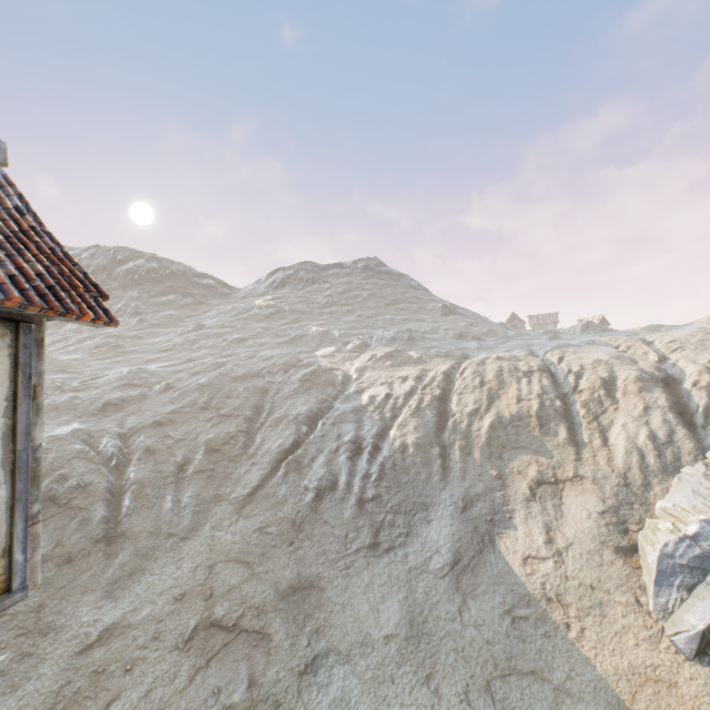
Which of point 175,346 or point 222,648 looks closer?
point 222,648

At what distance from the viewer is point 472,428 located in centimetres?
2700

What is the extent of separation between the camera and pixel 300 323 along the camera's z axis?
7069 cm

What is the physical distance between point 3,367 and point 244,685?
14.5m

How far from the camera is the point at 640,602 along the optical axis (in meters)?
13.9

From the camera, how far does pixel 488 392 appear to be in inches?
1230

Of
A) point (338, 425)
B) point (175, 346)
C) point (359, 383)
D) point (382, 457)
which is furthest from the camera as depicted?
point (175, 346)

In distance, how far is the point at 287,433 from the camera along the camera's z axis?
28750 mm

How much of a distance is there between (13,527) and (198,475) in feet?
74.8

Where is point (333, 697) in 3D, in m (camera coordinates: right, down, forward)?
(-0.75, 11.91, 12.35)

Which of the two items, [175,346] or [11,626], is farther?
[175,346]

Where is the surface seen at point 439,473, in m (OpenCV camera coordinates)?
(5.55, 7.72, 23.20)

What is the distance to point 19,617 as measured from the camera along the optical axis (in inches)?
591

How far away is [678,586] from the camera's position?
1373 cm

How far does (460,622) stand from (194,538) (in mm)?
14200

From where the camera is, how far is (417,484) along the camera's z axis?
22.7 m

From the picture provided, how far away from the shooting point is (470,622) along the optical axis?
1436 centimetres

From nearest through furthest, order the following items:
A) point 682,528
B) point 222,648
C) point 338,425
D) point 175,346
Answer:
point 222,648 < point 682,528 < point 338,425 < point 175,346

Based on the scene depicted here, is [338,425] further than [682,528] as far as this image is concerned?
Yes

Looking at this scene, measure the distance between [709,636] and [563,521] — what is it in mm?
6599

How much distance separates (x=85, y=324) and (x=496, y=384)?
106 ft

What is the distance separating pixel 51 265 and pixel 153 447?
1027 inches

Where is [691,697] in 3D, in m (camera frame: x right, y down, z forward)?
(10.25, 10.42, 10.80)
